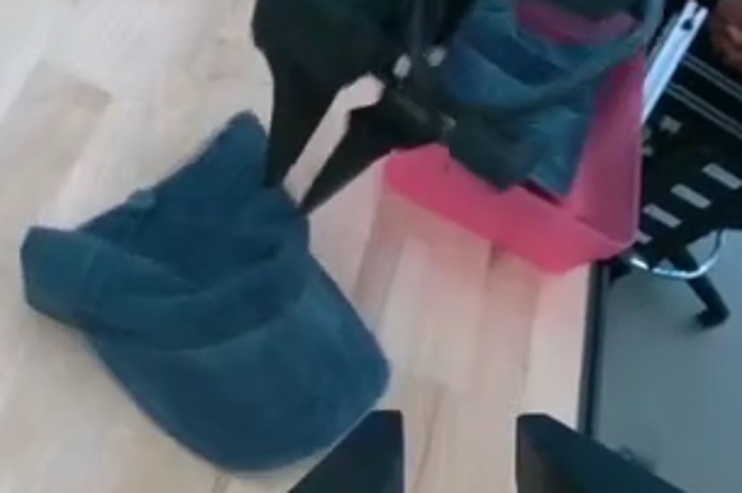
How wide is the grey hat at column 194, row 289, so I know how far to open the claw? I need it in cm. Number only. 12.5
Where along the depth axis is the grey hat at column 194, row 289, counting from the camera? I need it in cm. Number only. 41.6
